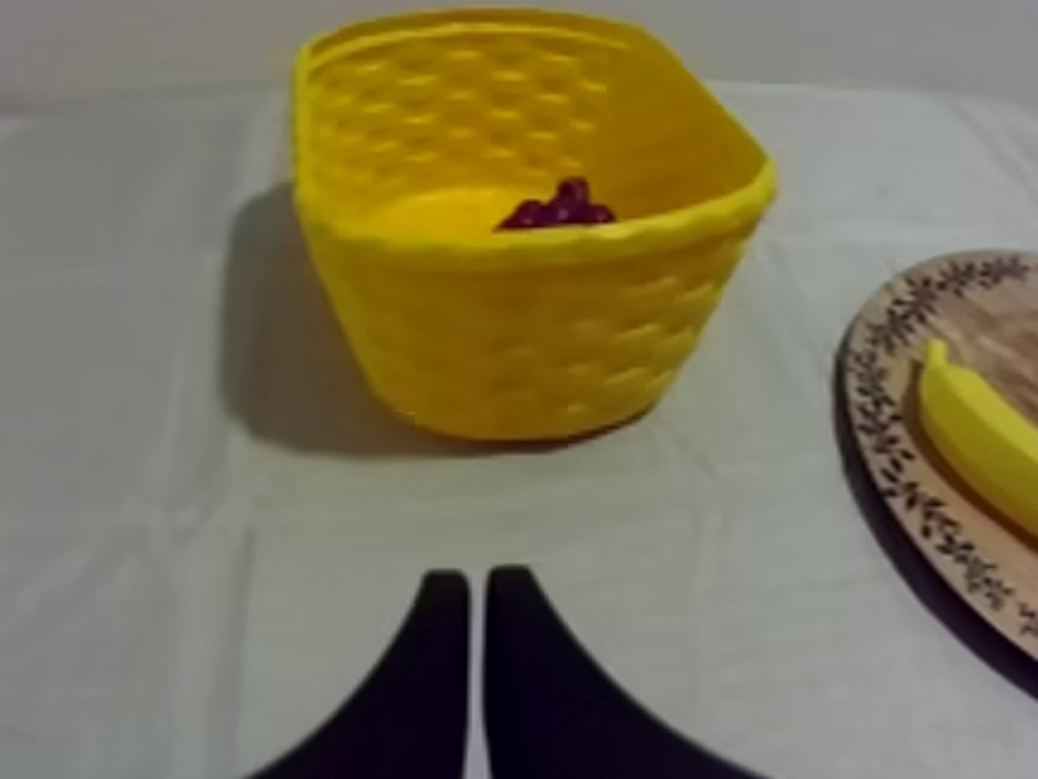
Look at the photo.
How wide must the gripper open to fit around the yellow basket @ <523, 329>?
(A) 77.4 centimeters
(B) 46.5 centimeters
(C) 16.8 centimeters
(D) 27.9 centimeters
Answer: C
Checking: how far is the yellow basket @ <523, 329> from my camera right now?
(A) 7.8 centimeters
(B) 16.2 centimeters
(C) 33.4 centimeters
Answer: C
